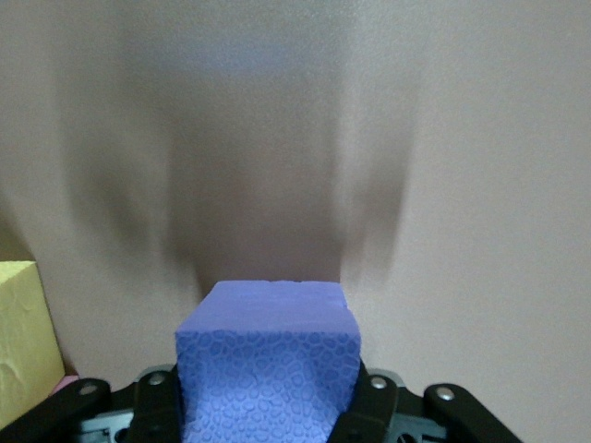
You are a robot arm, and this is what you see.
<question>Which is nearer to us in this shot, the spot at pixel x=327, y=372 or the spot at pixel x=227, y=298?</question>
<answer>The nearer one is the spot at pixel x=327, y=372.</answer>
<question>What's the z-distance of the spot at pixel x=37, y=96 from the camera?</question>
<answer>5.5 inches, roughly.</answer>
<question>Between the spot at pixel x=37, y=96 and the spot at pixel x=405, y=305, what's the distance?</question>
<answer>Best guess: 7.2 inches.</answer>
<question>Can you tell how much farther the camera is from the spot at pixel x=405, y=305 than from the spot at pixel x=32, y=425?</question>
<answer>That's about 3.2 inches.</answer>
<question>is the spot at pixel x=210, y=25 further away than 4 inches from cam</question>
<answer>Yep.</answer>
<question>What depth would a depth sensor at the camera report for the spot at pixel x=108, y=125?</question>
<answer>The camera is 5.7 inches from the spot at pixel x=108, y=125.</answer>
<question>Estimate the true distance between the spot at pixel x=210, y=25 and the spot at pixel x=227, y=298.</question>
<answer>That's roughly 4.1 inches.</answer>
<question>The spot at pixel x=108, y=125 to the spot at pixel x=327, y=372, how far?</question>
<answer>Around 5.0 inches.</answer>
